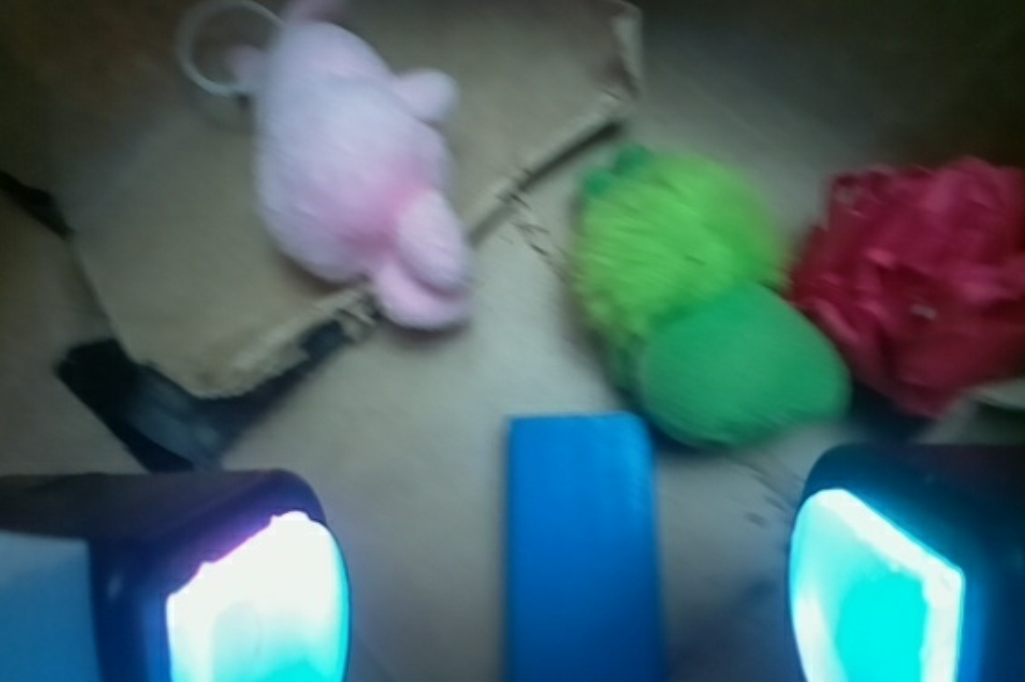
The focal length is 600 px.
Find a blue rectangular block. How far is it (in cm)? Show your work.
Pixel: (585, 604)
Edge pixels: (507, 568), (657, 568)
Size in pixels = 657 - 507 = 150 px
Real size ≈ 2.7 cm
Depth = focal length · real size / size in pixels = 600 · 2.7 / 150 = 10.8 cm
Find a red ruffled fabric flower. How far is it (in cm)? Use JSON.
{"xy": [938, 280], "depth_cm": 9.6}
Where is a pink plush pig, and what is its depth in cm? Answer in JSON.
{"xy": [351, 144], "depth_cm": 11.3}
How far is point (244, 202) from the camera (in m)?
0.149
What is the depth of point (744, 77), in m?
0.149
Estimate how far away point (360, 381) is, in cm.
13.2
